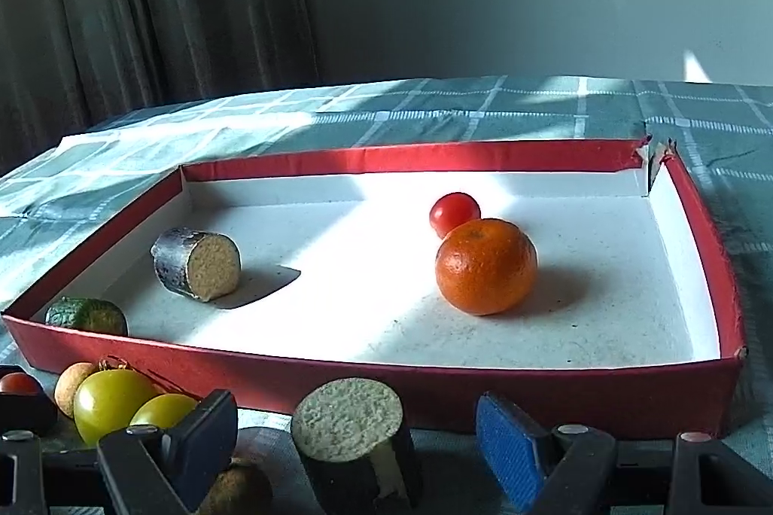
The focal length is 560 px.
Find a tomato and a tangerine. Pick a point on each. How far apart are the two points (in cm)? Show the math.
Tomato: at (110, 397), depth ≈ 18.7 cm
Tangerine: at (486, 265), depth ≈ 22.4 cm
Difference across the image ≈ 15.0 cm
Depth difference = 22.4 − 18.7 = 3.7 cm
Distance = √(difference across the image² + depth difference²) = √(15.0² + 3.7²) = 15.4 cm
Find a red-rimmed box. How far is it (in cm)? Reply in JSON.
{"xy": [625, 340], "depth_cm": 20.5}
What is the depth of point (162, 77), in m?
1.088
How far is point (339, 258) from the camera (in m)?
0.296
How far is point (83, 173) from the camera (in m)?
0.550
